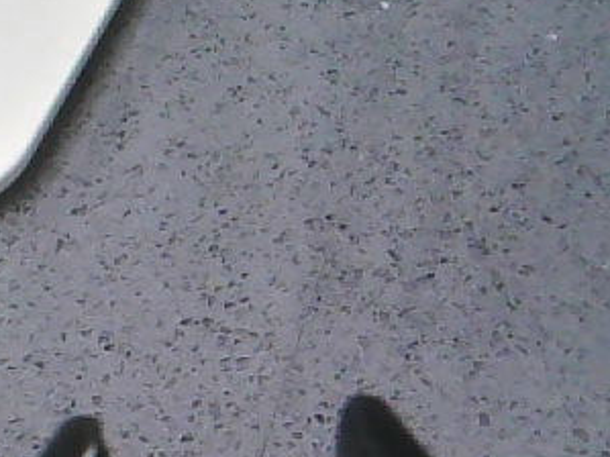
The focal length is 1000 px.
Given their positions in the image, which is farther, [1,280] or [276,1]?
[276,1]

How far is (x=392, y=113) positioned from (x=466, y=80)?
30mm

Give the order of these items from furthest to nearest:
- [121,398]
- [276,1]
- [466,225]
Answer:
[276,1], [466,225], [121,398]

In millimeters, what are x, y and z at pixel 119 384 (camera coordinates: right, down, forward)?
(-49, 41, 263)

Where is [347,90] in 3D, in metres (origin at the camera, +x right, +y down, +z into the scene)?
(0.014, -0.045, 0.332)

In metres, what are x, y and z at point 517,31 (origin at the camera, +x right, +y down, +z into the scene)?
(0.073, -0.068, 0.355)

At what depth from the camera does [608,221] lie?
310mm

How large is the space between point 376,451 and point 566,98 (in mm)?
259

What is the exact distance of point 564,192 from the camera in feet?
1.033

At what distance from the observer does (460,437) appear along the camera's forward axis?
0.265 m

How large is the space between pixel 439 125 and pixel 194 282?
98mm

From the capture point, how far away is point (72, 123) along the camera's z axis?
31.4cm

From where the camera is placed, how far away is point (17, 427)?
254 mm

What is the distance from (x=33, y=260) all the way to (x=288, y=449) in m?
0.091

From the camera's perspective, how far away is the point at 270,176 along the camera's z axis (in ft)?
1.013

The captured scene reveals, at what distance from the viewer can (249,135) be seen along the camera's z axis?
1.041 feet

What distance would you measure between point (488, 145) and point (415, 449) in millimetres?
231

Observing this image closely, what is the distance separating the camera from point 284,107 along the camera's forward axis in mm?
326

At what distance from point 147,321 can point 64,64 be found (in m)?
0.102

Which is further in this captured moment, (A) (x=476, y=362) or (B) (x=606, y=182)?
(B) (x=606, y=182)

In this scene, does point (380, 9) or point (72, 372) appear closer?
point (72, 372)

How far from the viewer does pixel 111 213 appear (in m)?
0.295

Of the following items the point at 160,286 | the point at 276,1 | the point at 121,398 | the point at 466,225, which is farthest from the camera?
the point at 276,1
